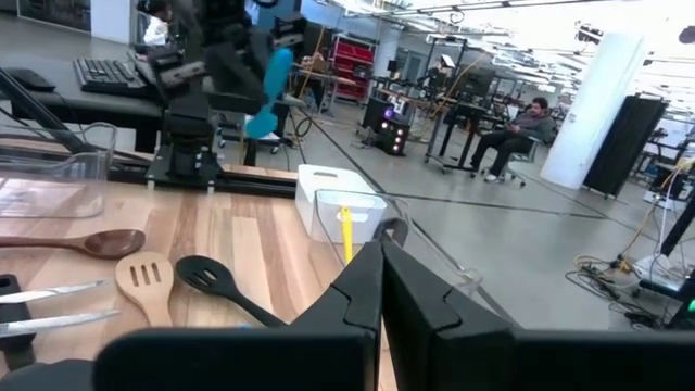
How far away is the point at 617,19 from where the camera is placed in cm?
506.4

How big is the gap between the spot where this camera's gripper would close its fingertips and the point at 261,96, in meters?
0.312

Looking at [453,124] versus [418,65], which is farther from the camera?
[418,65]

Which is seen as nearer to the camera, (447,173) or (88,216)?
(88,216)

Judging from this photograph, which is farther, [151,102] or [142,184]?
[151,102]

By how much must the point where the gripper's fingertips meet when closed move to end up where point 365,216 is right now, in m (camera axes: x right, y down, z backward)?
(0.021, 0.016, -0.525)

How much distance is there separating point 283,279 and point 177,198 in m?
0.295

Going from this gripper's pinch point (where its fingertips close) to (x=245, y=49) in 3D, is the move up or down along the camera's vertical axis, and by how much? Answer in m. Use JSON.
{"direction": "up", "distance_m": 0.183}

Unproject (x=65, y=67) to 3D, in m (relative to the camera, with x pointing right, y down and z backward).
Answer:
(-0.873, -0.401, -1.086)

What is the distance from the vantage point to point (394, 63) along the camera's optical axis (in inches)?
219.93

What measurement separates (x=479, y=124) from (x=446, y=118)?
472 millimetres

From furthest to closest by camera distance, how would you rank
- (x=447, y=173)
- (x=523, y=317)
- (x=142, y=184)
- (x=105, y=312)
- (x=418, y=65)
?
(x=418, y=65) > (x=447, y=173) > (x=523, y=317) > (x=142, y=184) > (x=105, y=312)

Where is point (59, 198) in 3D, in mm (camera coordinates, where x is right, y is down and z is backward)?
(-413, 1, -503)

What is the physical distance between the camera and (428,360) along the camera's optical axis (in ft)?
0.198

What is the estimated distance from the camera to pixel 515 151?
4.886m

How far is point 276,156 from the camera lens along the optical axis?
3.775 meters

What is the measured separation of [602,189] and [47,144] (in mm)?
6678

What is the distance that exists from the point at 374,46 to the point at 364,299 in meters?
6.113

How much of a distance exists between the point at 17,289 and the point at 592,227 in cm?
515.5

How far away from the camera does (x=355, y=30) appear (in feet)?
18.563

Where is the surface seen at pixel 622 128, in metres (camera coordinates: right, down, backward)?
(4.179, -1.042, -5.327)

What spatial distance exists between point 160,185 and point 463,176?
4.822 meters

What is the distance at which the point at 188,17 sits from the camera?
40.5cm

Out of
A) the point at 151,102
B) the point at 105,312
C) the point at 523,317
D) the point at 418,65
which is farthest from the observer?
the point at 418,65

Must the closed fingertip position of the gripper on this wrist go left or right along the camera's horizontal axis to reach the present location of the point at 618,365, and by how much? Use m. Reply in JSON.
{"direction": "right", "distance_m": 0.017}

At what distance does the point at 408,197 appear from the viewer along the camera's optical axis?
3704 mm

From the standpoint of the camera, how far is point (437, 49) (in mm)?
5606
